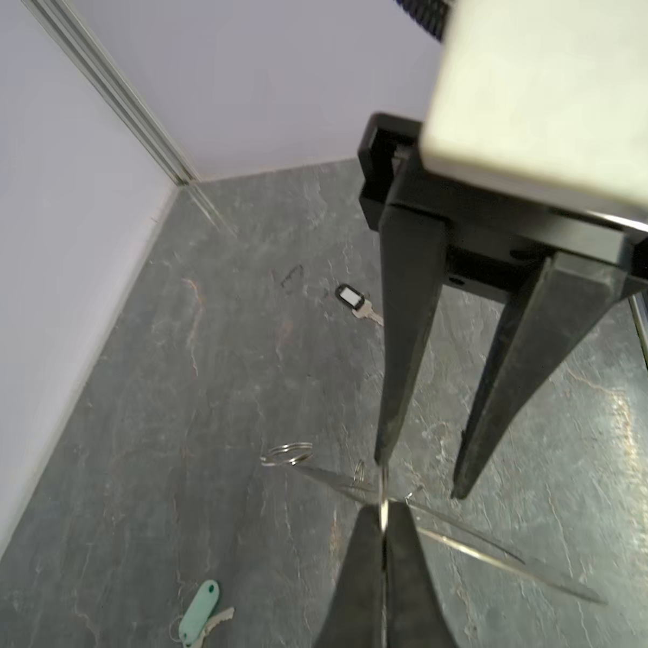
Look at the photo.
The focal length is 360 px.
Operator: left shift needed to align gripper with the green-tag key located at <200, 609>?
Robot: Yes.
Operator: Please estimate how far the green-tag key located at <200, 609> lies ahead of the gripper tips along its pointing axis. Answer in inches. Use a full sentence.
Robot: Only counting the approach direction, the green-tag key located at <200, 609> is forward of the fingertip plane by 5.2 in.
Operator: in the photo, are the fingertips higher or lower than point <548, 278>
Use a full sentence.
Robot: The fingertips are lower in the photo.
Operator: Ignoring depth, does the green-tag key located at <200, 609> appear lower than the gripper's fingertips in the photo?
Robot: Yes.
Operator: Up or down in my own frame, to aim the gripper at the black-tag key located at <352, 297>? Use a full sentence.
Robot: To aim directly at the black-tag key located at <352, 297>, the end effector must shift, in its own frame, down.
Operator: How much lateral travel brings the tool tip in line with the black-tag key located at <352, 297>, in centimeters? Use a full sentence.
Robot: With respect to the gripper tips, the lateral displacement of the black-tag key located at <352, 297> is 3.0 cm left.
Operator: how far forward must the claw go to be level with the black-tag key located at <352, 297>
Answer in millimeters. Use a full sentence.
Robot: The approach depth from the fingertips to the black-tag key located at <352, 297> is about 382 mm.
